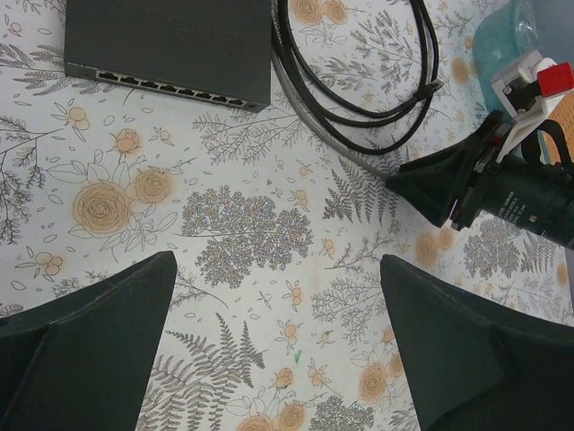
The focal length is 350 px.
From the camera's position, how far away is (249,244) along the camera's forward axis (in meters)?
0.321

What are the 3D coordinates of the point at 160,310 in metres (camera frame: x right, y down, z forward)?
(-0.045, 0.034, 0.132)

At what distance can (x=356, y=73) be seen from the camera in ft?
1.305

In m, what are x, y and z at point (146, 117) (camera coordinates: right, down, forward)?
(-0.108, -0.082, 0.283)

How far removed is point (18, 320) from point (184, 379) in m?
0.237

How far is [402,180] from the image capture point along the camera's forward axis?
379 mm

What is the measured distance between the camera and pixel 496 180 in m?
0.300

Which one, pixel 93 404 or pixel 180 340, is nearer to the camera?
pixel 93 404

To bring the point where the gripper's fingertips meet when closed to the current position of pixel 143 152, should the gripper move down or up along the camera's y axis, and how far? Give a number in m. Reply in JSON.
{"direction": "up", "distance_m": 0.071}

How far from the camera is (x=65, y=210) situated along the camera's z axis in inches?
9.90

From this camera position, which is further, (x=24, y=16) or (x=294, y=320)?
(x=294, y=320)

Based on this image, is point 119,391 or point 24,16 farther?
point 24,16

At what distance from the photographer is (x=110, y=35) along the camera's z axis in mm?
249

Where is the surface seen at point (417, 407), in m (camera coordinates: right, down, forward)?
(0.044, 0.060, 0.111)

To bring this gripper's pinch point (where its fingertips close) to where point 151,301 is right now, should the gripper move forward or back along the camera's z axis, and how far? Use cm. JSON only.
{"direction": "back", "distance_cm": 2.6}

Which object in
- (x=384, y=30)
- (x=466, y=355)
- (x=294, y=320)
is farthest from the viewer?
(x=384, y=30)

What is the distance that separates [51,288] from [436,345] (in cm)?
25.3

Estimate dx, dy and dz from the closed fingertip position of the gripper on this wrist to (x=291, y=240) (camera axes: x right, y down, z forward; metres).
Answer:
(0.012, 0.003, 0.194)

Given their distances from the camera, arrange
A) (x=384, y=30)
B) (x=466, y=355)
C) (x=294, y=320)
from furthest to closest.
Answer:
(x=384, y=30) > (x=294, y=320) > (x=466, y=355)

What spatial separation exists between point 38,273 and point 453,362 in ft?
0.858

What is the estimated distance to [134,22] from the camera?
0.258 m

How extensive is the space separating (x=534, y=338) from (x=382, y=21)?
0.453 m

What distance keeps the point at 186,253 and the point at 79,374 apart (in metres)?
0.216

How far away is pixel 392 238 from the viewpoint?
411 millimetres

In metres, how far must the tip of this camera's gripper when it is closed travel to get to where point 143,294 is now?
0.056

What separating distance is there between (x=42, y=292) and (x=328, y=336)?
254 millimetres

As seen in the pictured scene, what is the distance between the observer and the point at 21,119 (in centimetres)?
24.2
